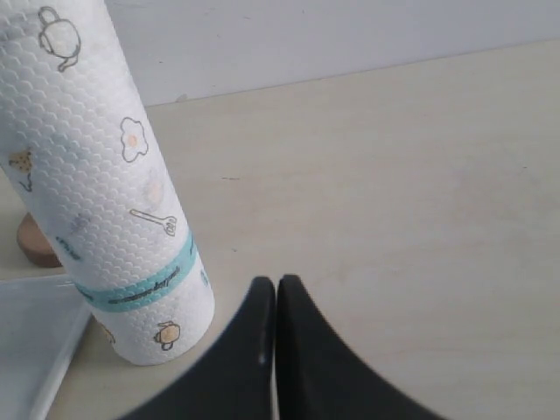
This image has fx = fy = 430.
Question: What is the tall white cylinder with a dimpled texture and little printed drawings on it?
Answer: It looks like a roll of paper towels.

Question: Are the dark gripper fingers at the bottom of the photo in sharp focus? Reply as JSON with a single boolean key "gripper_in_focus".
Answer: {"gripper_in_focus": false}

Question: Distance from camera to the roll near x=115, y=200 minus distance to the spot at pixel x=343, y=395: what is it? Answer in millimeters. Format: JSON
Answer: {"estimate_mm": 173}

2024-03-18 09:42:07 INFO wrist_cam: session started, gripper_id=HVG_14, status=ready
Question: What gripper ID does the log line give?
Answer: The log line gives the gripper ID as HVG_14.

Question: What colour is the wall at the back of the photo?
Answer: The wall is white, with a slight greyish tint.

